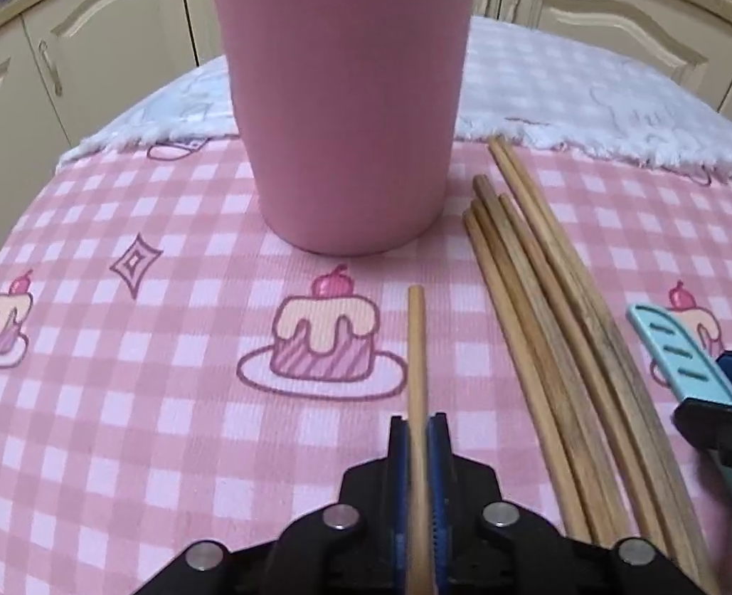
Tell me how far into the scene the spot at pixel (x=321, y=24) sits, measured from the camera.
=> 9.4 cm
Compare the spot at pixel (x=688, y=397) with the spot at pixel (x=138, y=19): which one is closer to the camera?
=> the spot at pixel (x=688, y=397)
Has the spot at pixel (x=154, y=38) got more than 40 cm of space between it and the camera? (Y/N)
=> Y
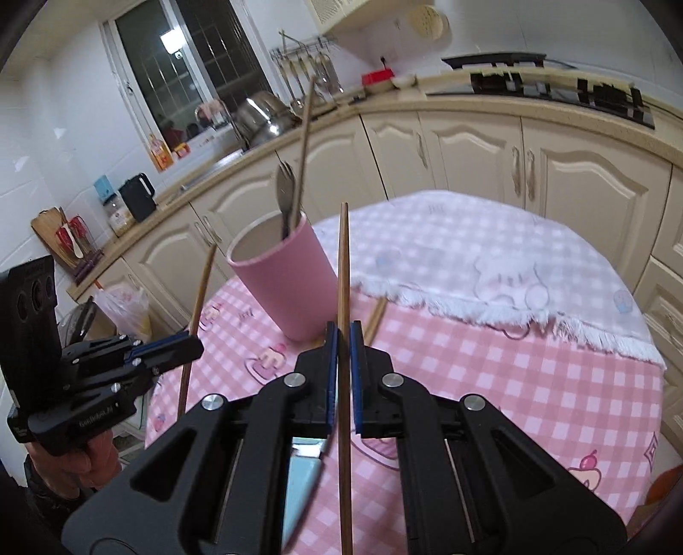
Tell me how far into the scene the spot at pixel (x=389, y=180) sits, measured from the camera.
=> 124.7 cm
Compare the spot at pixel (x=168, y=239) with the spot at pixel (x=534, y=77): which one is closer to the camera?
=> the spot at pixel (x=534, y=77)
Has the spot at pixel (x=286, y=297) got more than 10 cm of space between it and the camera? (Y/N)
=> Y
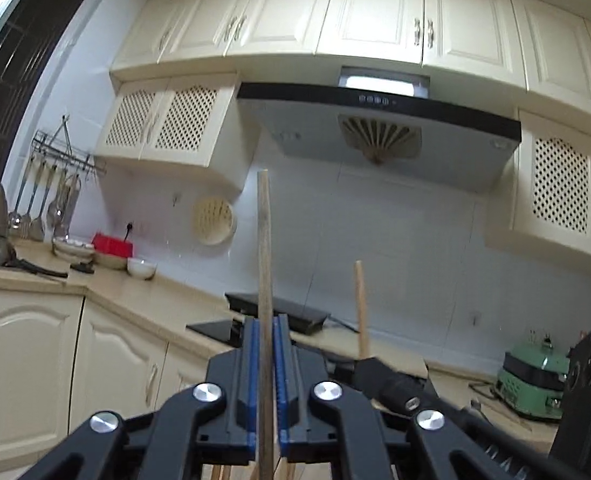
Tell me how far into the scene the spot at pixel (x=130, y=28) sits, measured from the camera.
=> 140.0 cm
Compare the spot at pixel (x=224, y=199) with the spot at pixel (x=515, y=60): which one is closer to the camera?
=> the spot at pixel (x=515, y=60)
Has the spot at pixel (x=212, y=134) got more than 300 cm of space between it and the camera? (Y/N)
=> N
